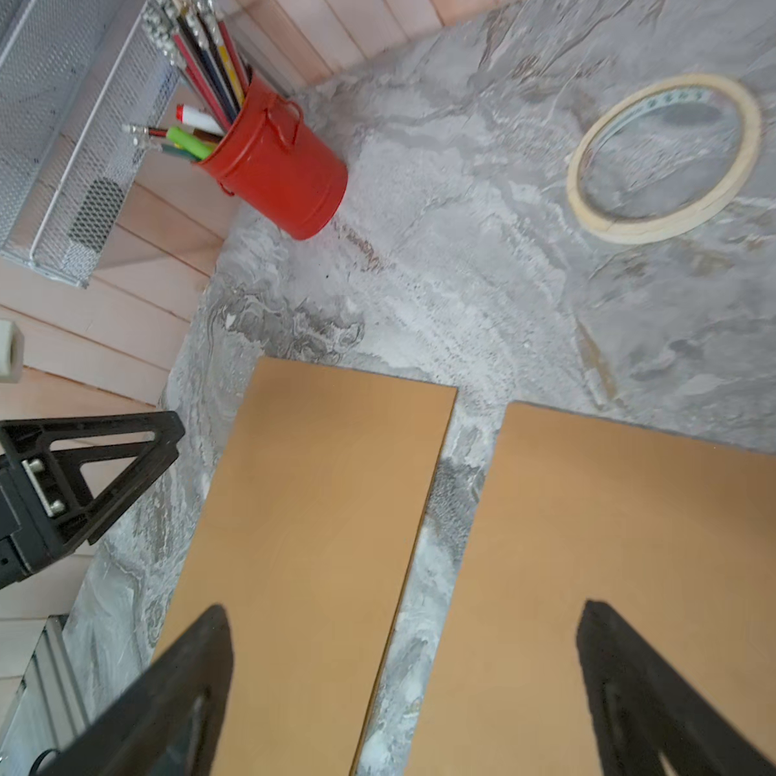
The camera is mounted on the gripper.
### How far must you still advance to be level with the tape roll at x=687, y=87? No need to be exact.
about 9 in

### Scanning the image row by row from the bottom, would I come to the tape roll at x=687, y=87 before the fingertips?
no

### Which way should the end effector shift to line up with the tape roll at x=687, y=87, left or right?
right

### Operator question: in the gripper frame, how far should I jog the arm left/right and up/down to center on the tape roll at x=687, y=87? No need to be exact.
right: 6 in and up: 5 in

